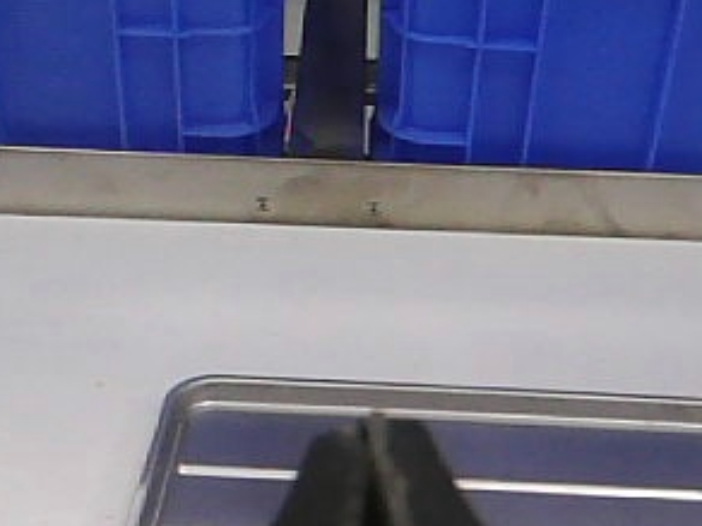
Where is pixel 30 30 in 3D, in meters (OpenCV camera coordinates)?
(-0.154, -0.112, 0.564)

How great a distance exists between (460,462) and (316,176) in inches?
8.14

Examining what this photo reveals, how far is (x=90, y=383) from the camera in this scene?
47.5 cm

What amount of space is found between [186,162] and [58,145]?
0.068 m

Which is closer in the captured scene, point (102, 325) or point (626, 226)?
point (102, 325)

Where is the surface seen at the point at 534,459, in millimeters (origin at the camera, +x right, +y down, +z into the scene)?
(67, 72, 439)

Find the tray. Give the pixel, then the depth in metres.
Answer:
[549,522], 0.407 metres

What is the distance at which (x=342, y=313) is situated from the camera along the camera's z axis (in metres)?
0.529

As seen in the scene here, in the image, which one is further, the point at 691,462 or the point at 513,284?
the point at 513,284

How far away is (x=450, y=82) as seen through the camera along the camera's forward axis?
57.7 cm

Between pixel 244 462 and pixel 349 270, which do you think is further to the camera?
pixel 349 270

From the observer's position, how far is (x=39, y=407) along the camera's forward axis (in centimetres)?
45.8

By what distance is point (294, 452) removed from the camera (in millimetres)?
435

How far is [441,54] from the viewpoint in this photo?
56.8 centimetres

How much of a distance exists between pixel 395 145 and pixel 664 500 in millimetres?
246

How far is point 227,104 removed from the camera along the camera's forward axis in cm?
58.7

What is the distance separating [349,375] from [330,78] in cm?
23.8

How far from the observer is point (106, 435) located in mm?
445
